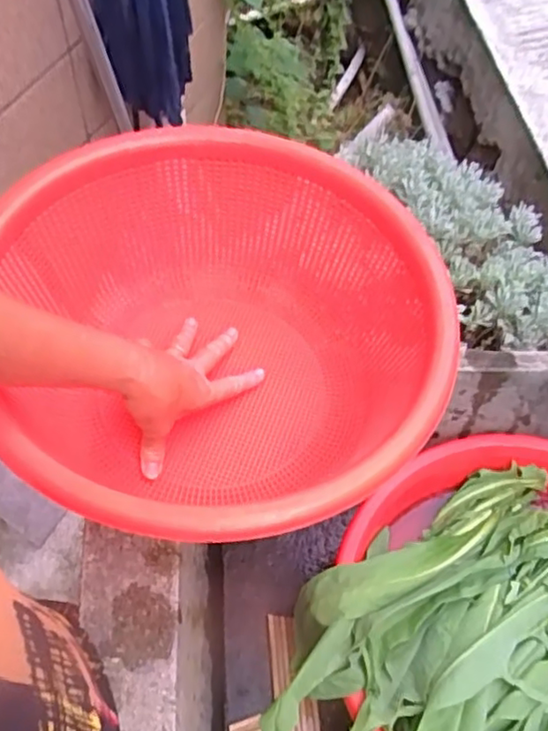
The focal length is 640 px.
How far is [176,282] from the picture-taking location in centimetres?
66.7

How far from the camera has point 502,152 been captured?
1727 millimetres

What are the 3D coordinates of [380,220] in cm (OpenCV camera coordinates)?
(9.5, -12.4, 59.6)

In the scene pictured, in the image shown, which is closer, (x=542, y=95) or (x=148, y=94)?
(x=148, y=94)

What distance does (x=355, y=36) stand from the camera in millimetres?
2541

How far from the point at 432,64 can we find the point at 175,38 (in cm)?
124.1

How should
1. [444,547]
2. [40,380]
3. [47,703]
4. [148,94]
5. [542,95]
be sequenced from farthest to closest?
[542,95], [148,94], [444,547], [40,380], [47,703]

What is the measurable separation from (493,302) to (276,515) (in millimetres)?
675

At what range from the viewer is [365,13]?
2458mm

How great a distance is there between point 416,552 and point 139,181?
17.65 inches

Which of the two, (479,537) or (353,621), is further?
(479,537)

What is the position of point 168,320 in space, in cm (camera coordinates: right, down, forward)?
(-10.4, -4.1, 64.9)

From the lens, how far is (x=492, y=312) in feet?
3.147

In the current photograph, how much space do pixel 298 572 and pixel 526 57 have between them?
152.5 centimetres

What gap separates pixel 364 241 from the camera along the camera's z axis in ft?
2.029

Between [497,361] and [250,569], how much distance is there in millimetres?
363

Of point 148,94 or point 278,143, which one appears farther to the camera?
point 148,94

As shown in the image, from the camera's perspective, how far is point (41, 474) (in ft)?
1.341

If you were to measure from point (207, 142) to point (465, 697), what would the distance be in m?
0.549

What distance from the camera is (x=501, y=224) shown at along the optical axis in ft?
3.664

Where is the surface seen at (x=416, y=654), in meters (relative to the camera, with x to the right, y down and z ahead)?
(0.139, 0.280, 0.587)

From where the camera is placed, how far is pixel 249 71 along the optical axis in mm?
1629

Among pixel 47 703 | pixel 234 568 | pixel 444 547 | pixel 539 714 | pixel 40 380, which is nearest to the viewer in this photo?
pixel 47 703
